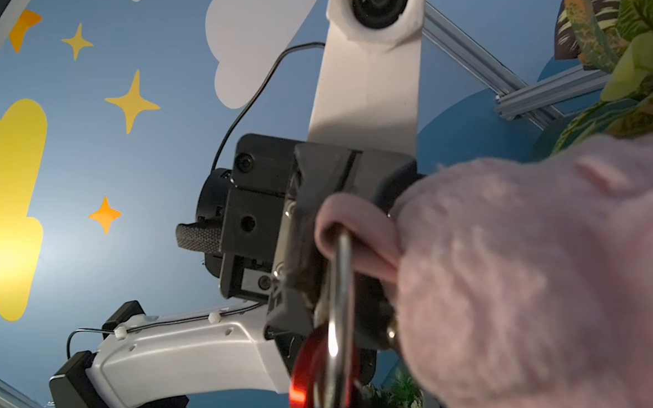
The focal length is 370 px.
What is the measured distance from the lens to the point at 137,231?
75.6 centimetres

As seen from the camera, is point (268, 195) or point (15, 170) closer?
point (268, 195)

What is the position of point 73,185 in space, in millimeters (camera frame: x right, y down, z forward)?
(-505, -34, 744)

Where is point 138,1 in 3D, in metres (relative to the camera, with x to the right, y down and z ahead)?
(-0.370, -0.369, 0.743)

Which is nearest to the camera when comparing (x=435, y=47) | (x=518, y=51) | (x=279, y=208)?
(x=279, y=208)

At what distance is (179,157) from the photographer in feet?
2.48

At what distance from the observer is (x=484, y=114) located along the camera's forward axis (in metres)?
0.78

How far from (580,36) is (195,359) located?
1.172 feet

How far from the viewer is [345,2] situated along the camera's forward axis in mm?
145

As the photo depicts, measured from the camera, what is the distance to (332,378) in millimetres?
75

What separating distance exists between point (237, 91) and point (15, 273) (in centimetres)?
56.0

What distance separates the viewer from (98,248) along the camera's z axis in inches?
29.57

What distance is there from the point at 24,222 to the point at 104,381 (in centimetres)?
59.6

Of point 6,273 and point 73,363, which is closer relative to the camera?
point 73,363

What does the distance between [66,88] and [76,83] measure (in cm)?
2.1

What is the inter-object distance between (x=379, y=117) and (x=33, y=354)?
916mm

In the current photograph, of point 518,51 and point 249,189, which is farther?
point 518,51

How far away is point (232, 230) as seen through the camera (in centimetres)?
16.9

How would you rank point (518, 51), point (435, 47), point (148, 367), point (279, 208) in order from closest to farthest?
point (279, 208) → point (148, 367) → point (518, 51) → point (435, 47)

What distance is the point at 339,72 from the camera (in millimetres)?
155

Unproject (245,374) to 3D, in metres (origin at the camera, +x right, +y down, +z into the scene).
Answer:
(-0.064, 0.126, 0.293)

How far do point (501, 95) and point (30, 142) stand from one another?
3.081 ft

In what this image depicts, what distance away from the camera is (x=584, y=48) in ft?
0.84
